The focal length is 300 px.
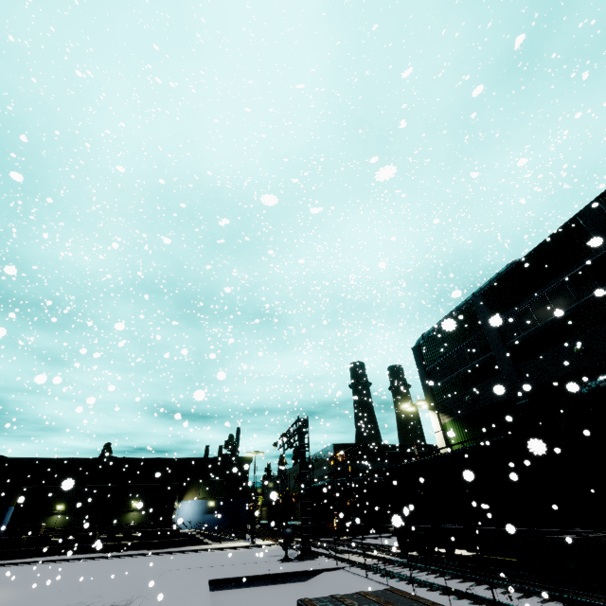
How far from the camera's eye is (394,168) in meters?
2.36

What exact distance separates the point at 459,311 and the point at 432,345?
13.4ft

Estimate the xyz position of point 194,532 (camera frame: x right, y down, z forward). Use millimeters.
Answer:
(-14223, 30123, 39750)

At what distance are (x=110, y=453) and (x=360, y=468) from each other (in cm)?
5532

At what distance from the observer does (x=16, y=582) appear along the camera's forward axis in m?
18.9

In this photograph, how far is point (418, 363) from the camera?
27438mm

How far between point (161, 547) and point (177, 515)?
40.5 feet

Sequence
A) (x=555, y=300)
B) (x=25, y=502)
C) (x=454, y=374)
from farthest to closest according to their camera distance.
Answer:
(x=25, y=502)
(x=454, y=374)
(x=555, y=300)

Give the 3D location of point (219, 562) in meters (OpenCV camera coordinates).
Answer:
(-6.40, 19.85, 23.14)

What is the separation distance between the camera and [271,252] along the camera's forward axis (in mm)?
9398

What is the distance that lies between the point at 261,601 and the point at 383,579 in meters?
5.44

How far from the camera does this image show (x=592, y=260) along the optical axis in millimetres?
15312

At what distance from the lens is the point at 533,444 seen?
345cm

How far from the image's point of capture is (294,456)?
72.9m

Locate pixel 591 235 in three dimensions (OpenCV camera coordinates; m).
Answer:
(14.70, -3.45, 15.45)

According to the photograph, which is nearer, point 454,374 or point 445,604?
point 445,604

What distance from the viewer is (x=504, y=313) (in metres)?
19.8

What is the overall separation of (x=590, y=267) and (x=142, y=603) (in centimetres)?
2481

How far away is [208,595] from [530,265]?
2335 cm

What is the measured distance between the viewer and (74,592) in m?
15.4

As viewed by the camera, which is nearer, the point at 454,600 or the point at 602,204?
the point at 454,600

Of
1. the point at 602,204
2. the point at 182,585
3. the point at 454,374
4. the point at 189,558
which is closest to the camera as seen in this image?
the point at 182,585

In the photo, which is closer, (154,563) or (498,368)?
(498,368)
